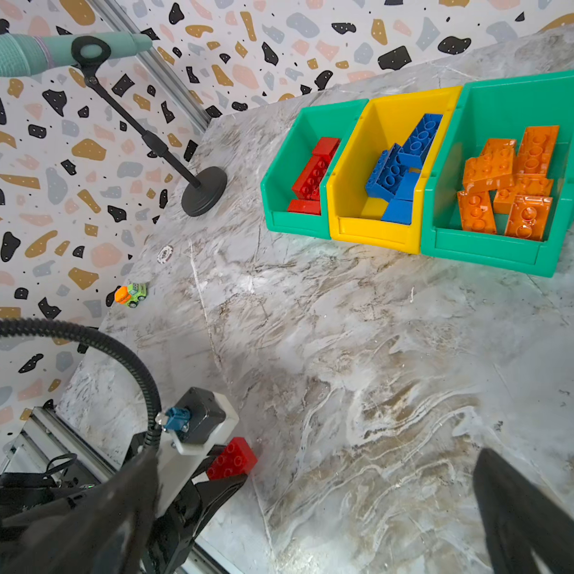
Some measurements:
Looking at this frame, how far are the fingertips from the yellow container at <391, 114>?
The yellow container sits 434mm from the gripper's fingertips.
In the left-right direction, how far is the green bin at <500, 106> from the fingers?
Centering the tool tip on the green bin at <500, 106> calls for a sideways translation of 199mm right.
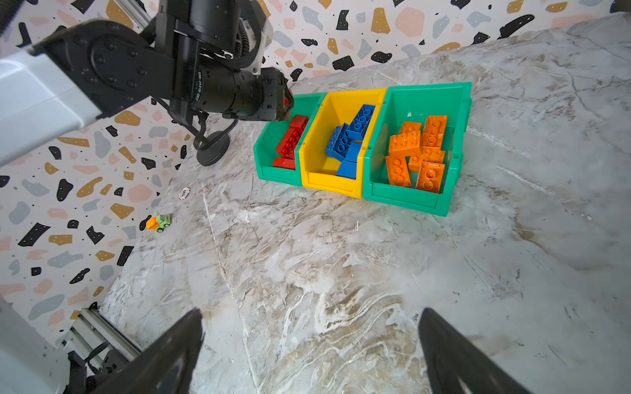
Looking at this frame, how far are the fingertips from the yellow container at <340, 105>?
The yellow container sits 418mm from the gripper's fingertips.
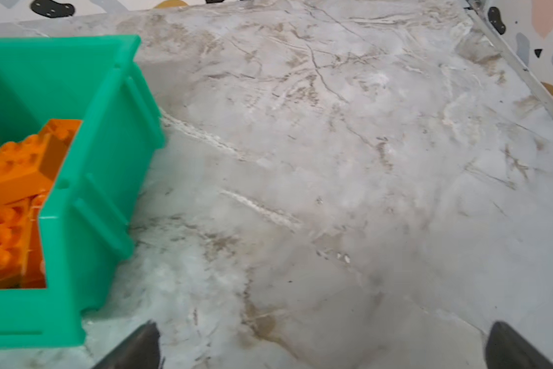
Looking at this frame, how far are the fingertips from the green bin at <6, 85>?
The green bin sits 300mm from the gripper's fingertips.
